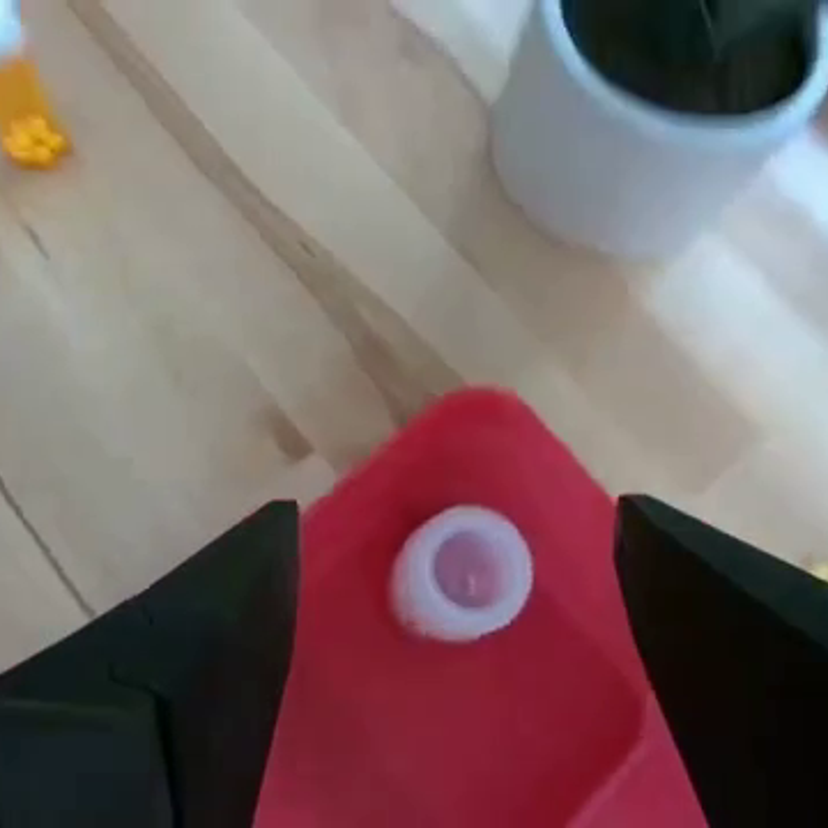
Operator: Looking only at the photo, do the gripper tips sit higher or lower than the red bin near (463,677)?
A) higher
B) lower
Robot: A)
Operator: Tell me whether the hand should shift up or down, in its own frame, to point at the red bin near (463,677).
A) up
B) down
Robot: B)
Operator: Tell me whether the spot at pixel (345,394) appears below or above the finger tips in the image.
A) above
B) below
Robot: A)
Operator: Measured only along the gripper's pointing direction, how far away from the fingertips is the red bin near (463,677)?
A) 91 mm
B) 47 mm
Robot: A)
